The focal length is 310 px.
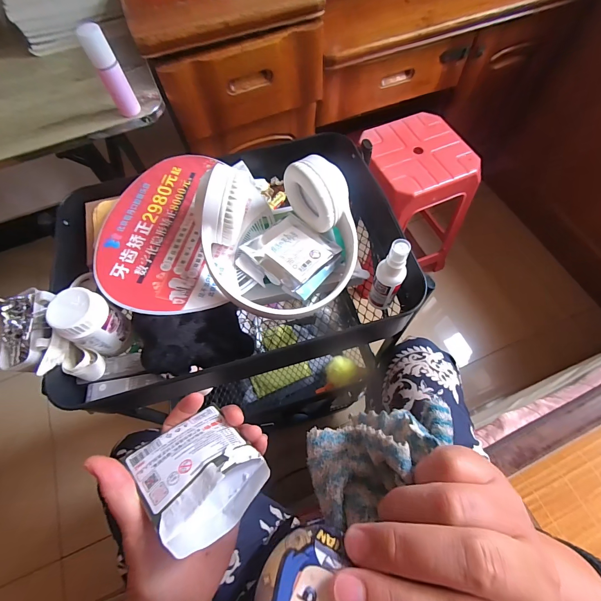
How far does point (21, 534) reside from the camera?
58.17 inches

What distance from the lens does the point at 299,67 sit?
698mm

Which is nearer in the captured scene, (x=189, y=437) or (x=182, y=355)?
(x=189, y=437)

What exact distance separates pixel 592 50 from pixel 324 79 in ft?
3.58

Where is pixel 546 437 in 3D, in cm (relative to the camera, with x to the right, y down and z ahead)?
(45.0, 25.1, 57.5)

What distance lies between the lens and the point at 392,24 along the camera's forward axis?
78.6 centimetres

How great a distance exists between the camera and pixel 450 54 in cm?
87.9

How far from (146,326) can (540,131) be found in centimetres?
174.7

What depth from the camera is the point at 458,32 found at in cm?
81.5

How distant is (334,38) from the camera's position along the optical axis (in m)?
0.77

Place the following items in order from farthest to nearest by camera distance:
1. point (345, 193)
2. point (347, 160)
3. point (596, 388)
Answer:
point (596, 388) > point (347, 160) > point (345, 193)

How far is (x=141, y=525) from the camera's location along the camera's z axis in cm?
21.3

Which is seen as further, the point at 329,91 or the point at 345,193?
the point at 329,91

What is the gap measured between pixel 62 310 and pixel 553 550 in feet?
1.48

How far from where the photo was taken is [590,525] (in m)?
0.50

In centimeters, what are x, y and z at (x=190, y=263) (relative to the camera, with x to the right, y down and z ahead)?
(-13.0, -4.4, 37.1)

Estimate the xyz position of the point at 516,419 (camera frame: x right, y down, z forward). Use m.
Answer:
(0.418, 0.229, 0.606)

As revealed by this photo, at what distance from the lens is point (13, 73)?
2.289 feet

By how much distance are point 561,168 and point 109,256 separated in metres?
1.79

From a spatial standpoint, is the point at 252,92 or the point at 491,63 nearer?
the point at 252,92

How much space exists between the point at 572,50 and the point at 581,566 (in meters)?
1.61

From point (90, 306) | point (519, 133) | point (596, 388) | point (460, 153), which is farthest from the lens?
point (519, 133)

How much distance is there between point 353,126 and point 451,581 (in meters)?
1.22
